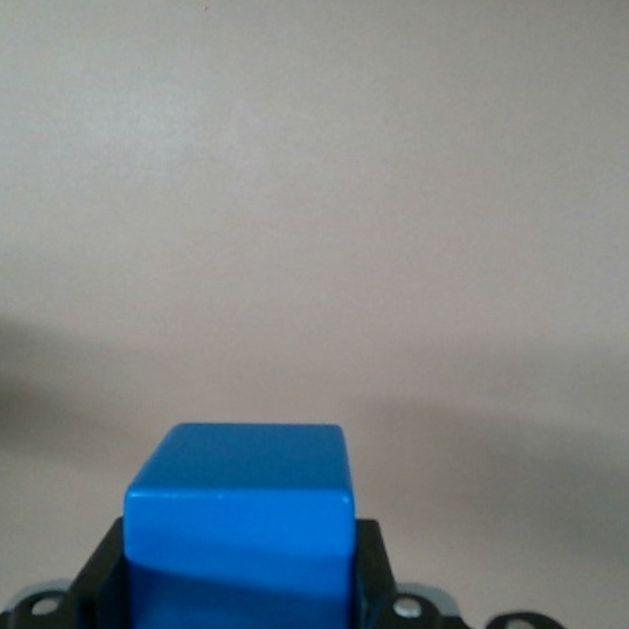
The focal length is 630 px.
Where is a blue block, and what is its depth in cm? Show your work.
Pixel: (240, 516)
Edges: (126, 559), (351, 563)
Apparent size = √((351 − 126)² + (563 − 559)²) = 225 px
True size ≈ 5.0 cm
Distance from the camera = focal length × true size ÷ apparent size = 630 × 5.0 ÷ 225 = 14.0 cm
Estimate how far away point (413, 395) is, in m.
0.374
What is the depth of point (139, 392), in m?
0.406
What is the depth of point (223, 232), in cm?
38.1
